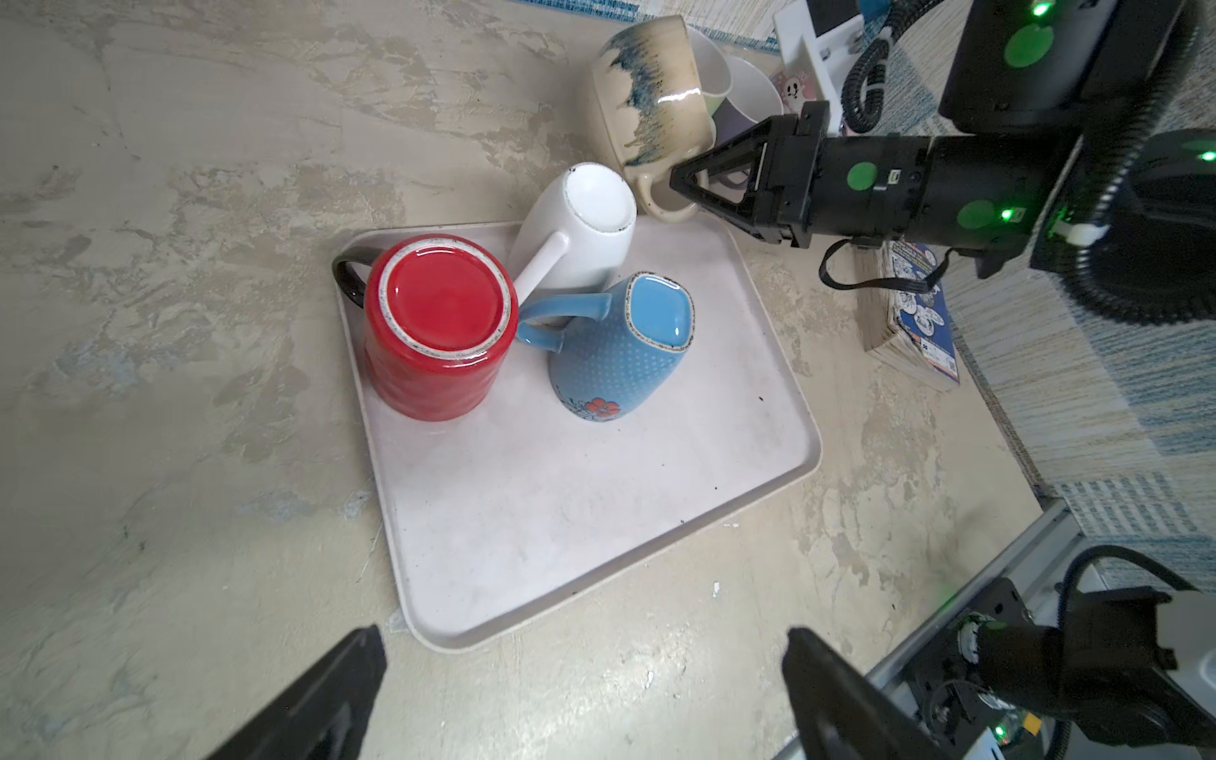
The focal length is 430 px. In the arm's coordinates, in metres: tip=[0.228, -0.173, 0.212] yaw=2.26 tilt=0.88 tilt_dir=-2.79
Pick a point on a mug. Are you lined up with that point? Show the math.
Mug: pixel (647, 91)
Spot straight below the gripper: (471, 560)
Gap right in the image ≈ 0.094 m
Gap up in the image ≈ 0.317 m
Image right, in the arm's axes = (cos(yaw), sin(yaw)) = (cos(2.26), sin(2.26)) = (-0.636, 0.772)
Image up, in the arm's axes = (-sin(yaw), cos(yaw)) = (-0.772, -0.636)
Move = gap right · image right + gap up · image up = 0.094 · (-0.636, 0.772) + 0.317 · (-0.772, -0.636) = (-0.305, -0.129) m
New position = tip + move = (0.228, -0.173) + (-0.305, -0.129) = (-0.077, -0.302) m
Distance to move = √((-0.305)² + (-0.129)²) = 0.331 m
Lined up (within 0.02 m)? 0.331 ≥ 0.02, so no
